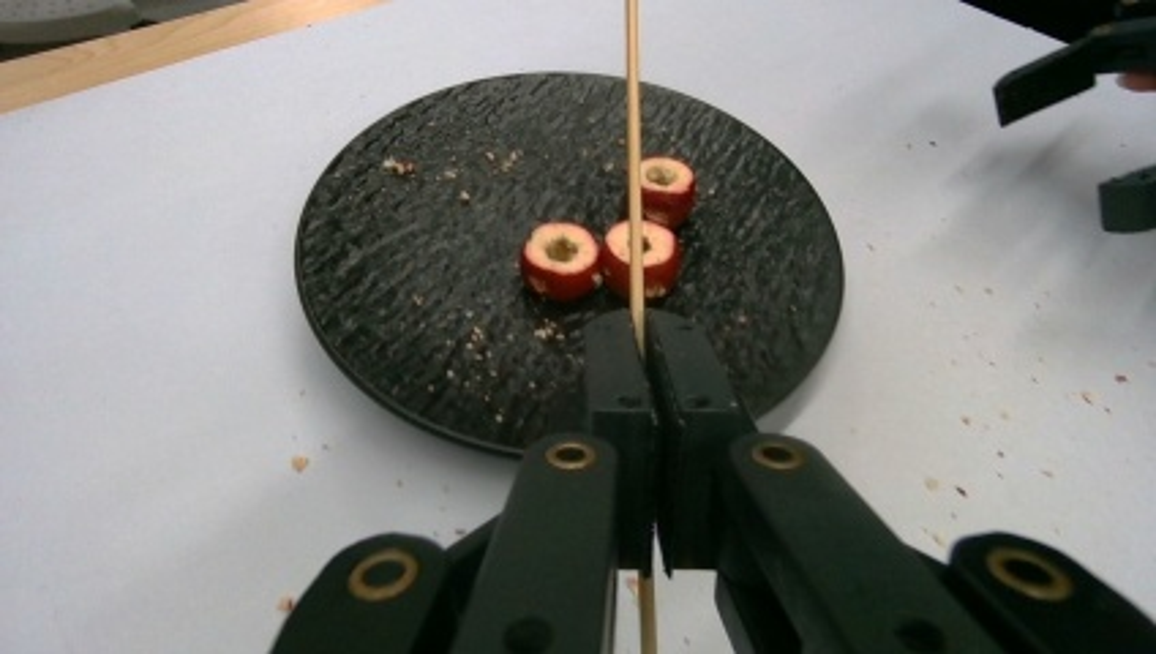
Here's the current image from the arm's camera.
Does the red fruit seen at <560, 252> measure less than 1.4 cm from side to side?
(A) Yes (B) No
(B) No

